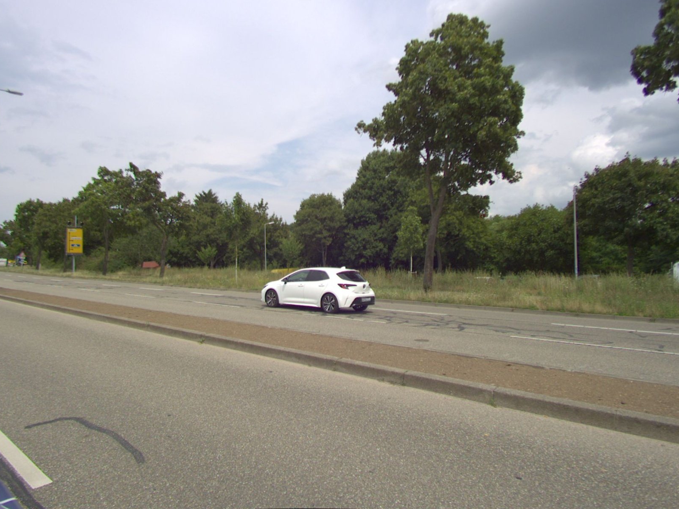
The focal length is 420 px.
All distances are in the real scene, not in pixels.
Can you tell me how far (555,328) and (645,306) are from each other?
665cm

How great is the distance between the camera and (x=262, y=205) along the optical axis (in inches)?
2293

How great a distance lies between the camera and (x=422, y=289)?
63.2ft

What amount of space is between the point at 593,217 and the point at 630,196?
285 inches

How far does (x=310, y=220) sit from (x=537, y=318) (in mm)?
35497

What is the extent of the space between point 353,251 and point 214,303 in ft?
101

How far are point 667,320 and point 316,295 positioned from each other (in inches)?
411

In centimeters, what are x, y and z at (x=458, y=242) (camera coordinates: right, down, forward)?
(1124, -107, 4115)

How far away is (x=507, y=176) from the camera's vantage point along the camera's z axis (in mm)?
19793

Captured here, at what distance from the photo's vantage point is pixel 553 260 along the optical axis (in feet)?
124

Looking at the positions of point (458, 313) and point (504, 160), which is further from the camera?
point (504, 160)

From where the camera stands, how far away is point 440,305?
17.5m

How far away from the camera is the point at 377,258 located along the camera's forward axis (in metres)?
46.5

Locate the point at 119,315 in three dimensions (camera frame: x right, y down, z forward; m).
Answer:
(-5.10, 1.38, 9.46)

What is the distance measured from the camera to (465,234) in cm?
3837

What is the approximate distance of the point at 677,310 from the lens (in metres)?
13.5

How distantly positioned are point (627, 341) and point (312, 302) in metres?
8.11

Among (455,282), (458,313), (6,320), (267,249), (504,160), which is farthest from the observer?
(267,249)

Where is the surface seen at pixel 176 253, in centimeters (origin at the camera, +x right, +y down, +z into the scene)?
(-2833, -28, 7167)

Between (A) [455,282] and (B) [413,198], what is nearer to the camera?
(A) [455,282]

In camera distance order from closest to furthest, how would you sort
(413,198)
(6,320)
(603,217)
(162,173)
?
(6,320) < (603,217) < (162,173) < (413,198)

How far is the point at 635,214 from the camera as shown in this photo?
29.0 meters

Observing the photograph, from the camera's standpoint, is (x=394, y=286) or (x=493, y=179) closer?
(x=394, y=286)
